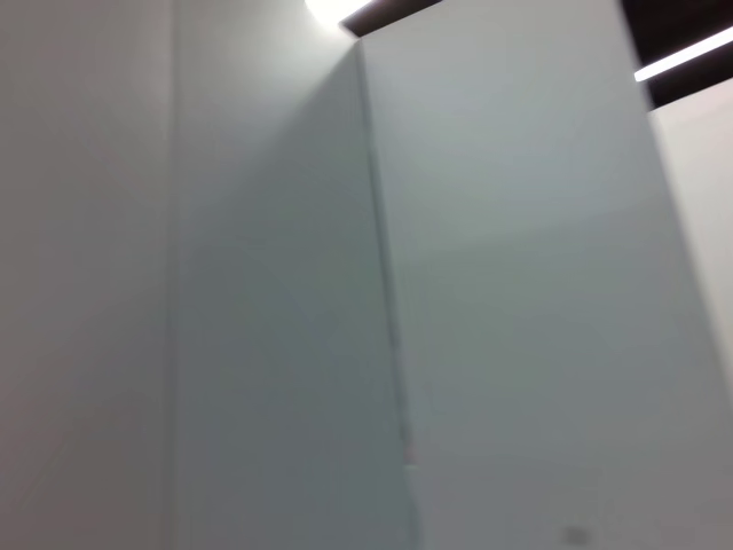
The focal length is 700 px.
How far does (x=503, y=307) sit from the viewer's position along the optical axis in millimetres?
1006

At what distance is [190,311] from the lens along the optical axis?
2.458ft

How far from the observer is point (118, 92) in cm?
74.1

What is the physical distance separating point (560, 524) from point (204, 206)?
58.6 centimetres

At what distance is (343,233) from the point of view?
1.060 m

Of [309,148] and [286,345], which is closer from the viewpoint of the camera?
[286,345]

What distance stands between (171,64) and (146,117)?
0.097m

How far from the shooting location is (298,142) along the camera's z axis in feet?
3.370

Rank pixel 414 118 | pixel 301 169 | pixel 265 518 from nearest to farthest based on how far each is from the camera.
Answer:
1. pixel 265 518
2. pixel 301 169
3. pixel 414 118

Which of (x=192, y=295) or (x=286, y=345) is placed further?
(x=286, y=345)

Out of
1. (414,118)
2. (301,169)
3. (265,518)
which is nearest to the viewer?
(265,518)

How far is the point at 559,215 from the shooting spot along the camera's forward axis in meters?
0.994

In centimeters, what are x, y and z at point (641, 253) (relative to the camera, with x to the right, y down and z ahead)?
(37.1, -3.2, 92.1)

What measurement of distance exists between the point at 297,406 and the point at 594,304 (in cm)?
41.7

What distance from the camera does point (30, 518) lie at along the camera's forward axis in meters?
0.550

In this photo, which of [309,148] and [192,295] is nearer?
[192,295]

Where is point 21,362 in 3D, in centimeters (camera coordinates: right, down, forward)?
(-27.7, 6.9, 57.8)

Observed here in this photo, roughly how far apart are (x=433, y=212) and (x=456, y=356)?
238mm

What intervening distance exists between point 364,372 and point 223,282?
0.289 m

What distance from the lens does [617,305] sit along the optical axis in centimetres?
92.0

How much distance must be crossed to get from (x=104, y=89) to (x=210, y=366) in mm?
307

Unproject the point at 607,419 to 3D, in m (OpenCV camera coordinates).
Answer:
(0.314, 0.179, 0.888)

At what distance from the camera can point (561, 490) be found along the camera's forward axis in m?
0.891
